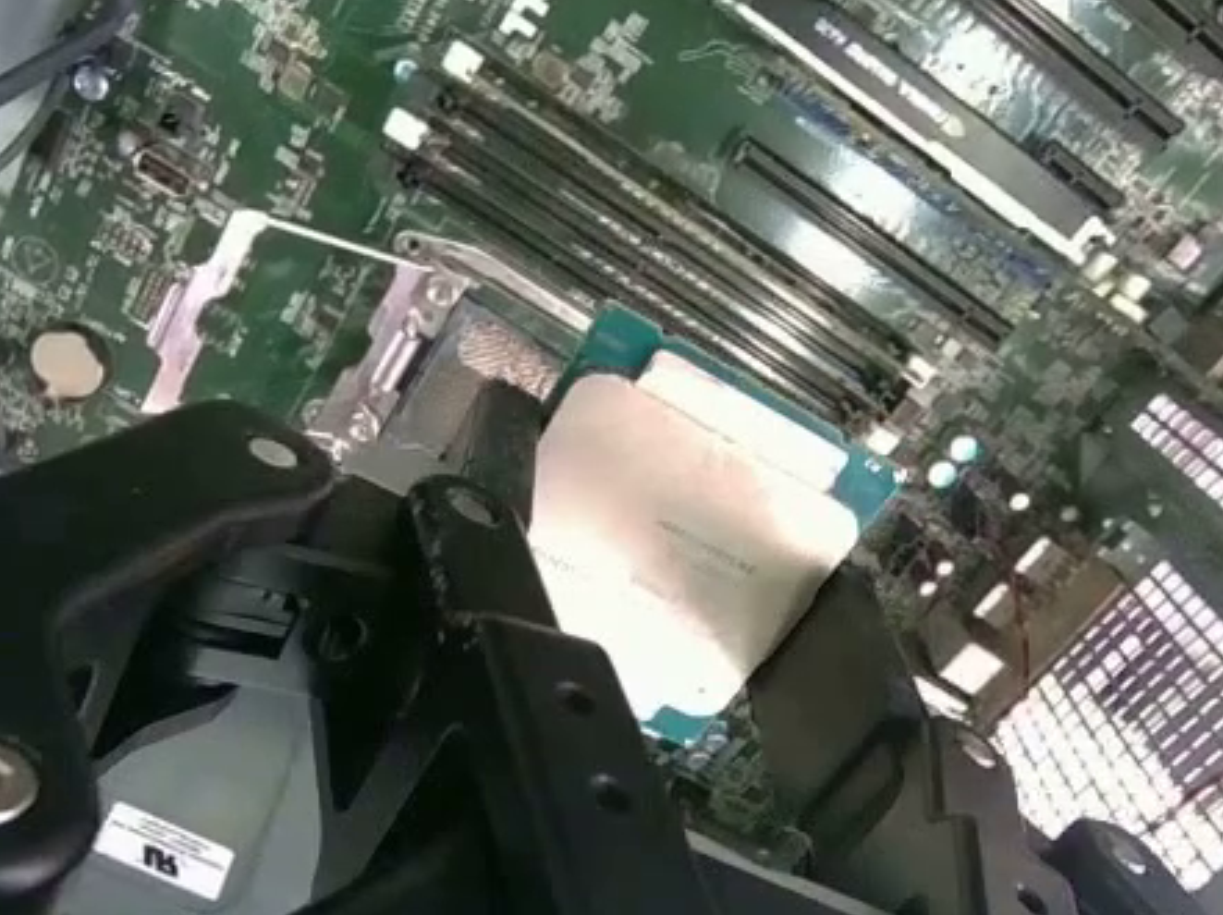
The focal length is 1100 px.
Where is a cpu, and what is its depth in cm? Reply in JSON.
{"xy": [686, 530], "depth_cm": 14.2}
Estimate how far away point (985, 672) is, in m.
0.327
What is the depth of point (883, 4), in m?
0.265
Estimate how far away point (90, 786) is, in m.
0.065
